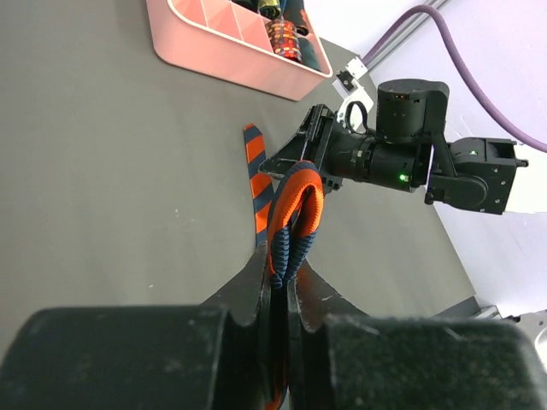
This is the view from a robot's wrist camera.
sensor-to-pixel [125, 162] distance	14.8 inches.
sensor-to-pixel [530, 103] distance	27.9 inches.
pixel [518, 293] compared to pixel [115, 179], nearer	Pixel [115, 179].
Euclidean pixel [115, 179]–pixel [125, 162]	1.0 inches.
depth diff pixel [494, 218] - pixel [29, 137]	17.1 inches.
